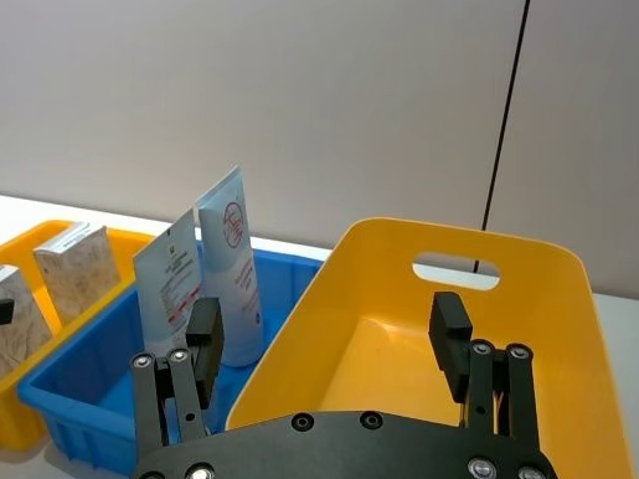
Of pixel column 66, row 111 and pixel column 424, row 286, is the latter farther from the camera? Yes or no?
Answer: No
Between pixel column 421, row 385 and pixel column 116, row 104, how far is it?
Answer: 52.6 centimeters
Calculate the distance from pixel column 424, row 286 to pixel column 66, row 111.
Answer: 54.8 centimeters
